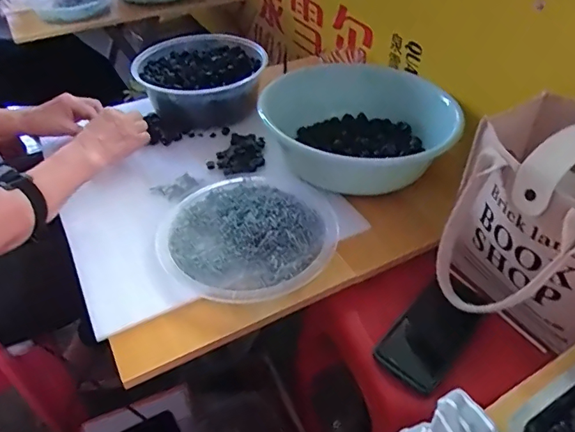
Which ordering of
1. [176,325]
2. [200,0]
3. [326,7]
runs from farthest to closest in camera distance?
[200,0] > [326,7] > [176,325]

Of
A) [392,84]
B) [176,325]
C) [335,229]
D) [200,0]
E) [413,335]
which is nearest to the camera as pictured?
[176,325]

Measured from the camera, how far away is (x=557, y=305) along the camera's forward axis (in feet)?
1.745

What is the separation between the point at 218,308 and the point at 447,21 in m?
1.058

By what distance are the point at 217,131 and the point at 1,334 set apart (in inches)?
17.94

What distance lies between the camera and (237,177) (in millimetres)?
727

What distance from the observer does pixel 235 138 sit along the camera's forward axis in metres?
0.811

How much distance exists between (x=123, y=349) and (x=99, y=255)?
0.510ft

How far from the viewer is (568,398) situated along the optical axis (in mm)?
412

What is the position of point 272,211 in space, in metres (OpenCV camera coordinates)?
(-0.020, -0.006, 0.648)

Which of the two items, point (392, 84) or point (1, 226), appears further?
point (392, 84)

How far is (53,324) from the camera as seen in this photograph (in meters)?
0.753

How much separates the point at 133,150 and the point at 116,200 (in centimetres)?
10.0

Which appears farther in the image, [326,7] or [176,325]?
[326,7]

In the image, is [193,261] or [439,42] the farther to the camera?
[439,42]

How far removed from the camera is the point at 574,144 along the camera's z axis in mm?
465

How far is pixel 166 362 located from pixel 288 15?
92.6 centimetres

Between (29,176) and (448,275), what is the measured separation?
0.532 metres

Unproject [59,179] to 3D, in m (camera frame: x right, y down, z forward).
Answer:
(-0.305, -0.049, 0.652)

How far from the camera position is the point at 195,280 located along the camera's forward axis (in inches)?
23.21

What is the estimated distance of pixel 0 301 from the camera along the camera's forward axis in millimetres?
706

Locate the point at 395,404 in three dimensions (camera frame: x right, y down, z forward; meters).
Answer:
(0.128, 0.223, 0.578)

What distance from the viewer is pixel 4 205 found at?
0.594 meters
